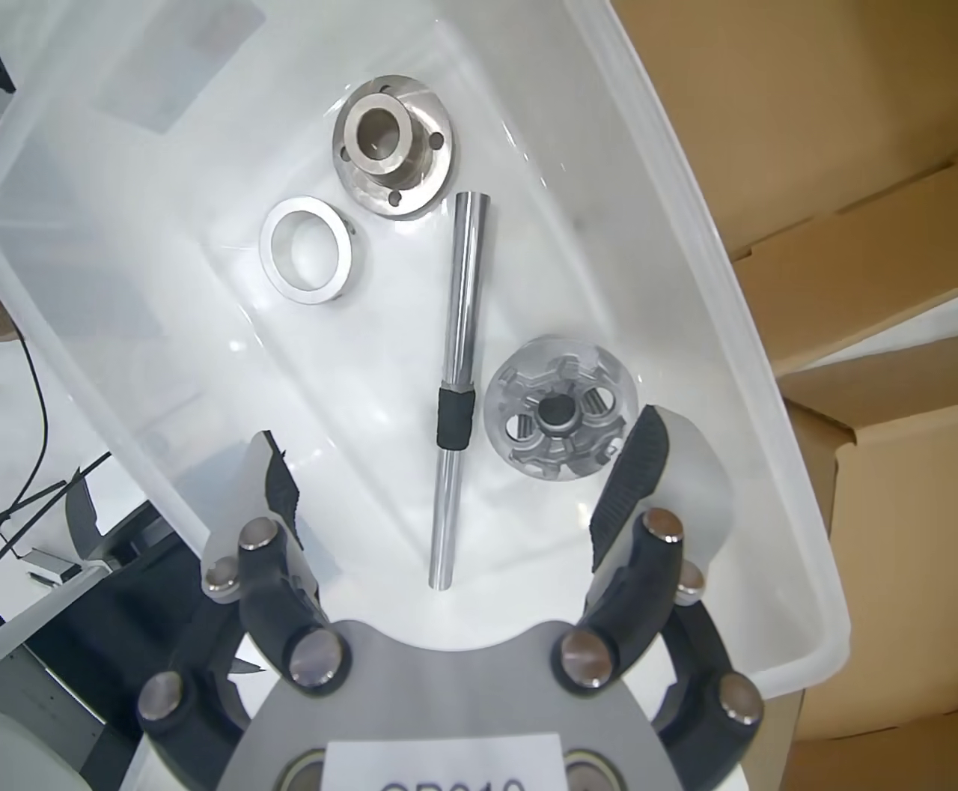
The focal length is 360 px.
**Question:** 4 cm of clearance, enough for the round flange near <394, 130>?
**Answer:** no

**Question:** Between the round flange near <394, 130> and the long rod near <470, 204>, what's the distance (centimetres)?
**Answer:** 4.5 cm

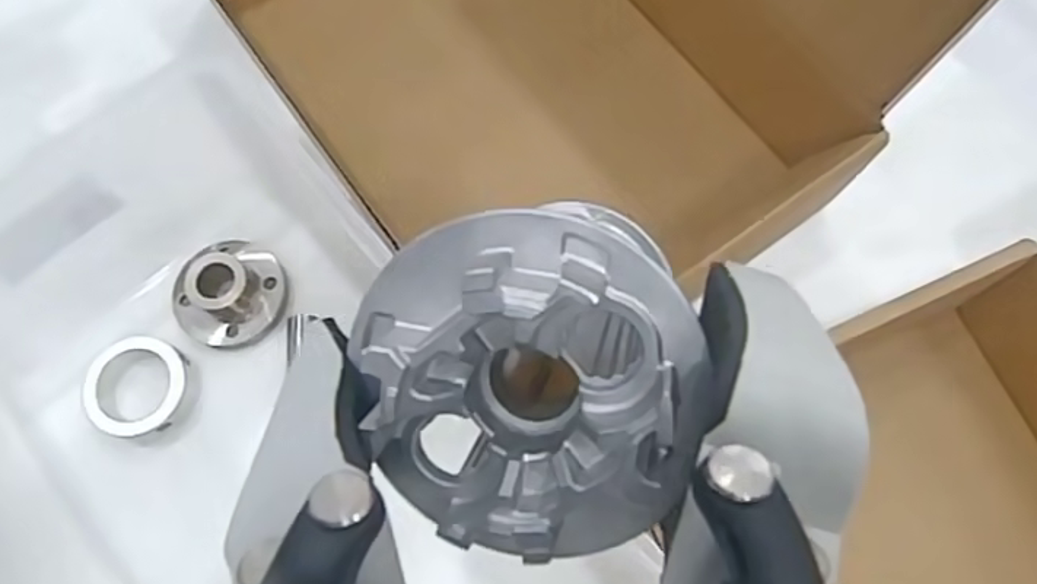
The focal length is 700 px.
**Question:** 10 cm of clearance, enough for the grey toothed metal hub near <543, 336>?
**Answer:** yes

